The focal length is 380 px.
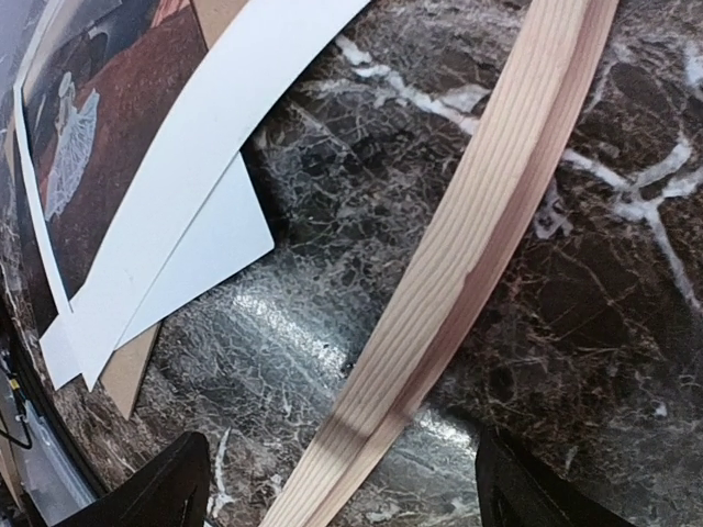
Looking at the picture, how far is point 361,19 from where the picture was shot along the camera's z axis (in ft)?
0.361

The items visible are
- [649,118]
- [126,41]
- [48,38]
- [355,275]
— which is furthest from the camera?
[48,38]

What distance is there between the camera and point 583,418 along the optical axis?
8.7cm

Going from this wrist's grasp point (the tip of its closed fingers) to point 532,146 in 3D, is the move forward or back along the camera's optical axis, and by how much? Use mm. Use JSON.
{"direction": "back", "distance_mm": 19}

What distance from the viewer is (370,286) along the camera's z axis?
0.383 feet

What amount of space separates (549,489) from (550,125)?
8.2 cm

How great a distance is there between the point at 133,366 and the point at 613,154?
0.755 feet

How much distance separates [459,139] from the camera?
0.329 feet

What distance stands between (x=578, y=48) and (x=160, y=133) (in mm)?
166

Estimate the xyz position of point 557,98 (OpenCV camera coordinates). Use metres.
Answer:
(0.051, -0.039, 0.073)

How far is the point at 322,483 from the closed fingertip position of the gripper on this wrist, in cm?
2.5

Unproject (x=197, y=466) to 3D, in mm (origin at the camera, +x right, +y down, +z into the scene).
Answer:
(-39, 54, 86)

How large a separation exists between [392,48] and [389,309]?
0.266 feet

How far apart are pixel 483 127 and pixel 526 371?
2.65 inches

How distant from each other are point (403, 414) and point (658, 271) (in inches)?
3.39

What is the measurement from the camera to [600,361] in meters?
0.085

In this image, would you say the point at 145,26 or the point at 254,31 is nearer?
the point at 254,31

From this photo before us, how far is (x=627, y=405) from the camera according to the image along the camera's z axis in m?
0.081

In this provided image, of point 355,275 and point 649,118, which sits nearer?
point 649,118

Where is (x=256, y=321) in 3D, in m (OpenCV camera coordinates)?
(-0.032, 0.022, 0.139)

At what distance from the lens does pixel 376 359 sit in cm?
9.6

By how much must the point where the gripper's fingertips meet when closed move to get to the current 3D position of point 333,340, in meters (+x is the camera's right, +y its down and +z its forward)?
(-0.003, -0.026, 0.031)

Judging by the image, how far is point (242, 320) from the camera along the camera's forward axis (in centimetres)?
14.2

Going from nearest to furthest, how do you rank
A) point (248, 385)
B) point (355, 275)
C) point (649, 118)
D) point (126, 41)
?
point (649, 118) < point (355, 275) < point (248, 385) < point (126, 41)

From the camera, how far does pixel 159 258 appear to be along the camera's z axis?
0.158 m

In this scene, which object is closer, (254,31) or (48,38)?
(254,31)

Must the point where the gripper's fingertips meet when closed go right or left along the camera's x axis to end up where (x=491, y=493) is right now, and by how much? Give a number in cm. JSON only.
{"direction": "right", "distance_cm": 4.1}
